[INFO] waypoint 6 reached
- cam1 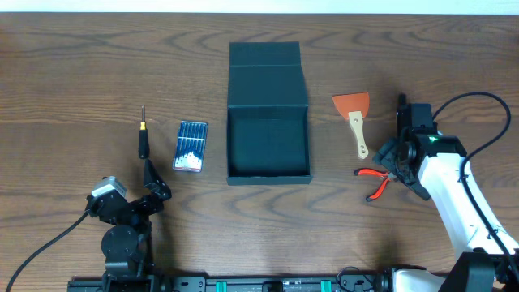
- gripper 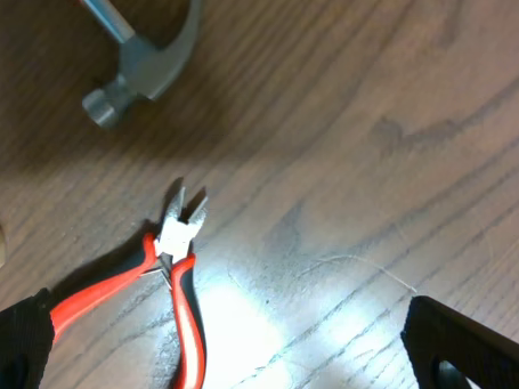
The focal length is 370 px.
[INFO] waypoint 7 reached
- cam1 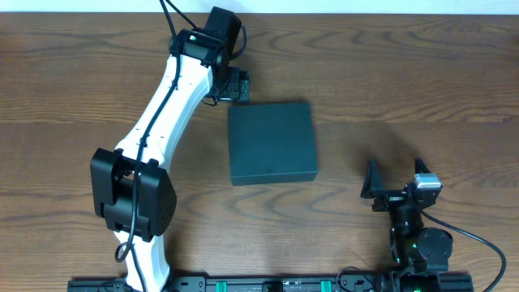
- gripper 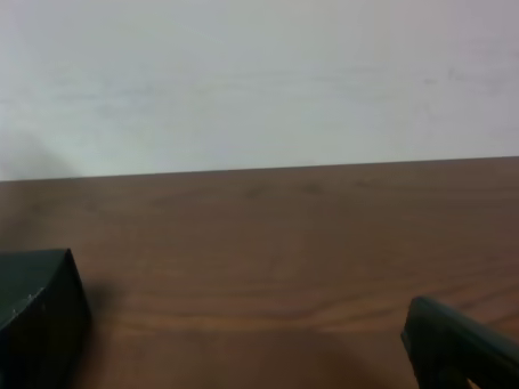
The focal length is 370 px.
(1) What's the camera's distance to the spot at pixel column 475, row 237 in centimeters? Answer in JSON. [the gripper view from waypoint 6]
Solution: {"result_cm": 20}
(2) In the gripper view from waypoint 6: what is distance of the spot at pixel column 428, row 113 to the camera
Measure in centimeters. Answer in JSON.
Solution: {"result_cm": 18}
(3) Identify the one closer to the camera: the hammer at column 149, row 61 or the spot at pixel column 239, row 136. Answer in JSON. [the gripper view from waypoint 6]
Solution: {"result": "hammer at column 149, row 61"}
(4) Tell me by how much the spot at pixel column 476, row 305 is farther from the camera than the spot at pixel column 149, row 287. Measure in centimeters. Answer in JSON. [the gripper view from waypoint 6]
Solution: {"result_cm": 4}
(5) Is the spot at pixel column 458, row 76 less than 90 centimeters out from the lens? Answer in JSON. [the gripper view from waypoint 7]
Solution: {"result": true}
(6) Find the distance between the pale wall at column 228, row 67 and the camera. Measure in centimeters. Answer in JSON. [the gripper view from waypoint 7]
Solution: {"result_cm": 56}
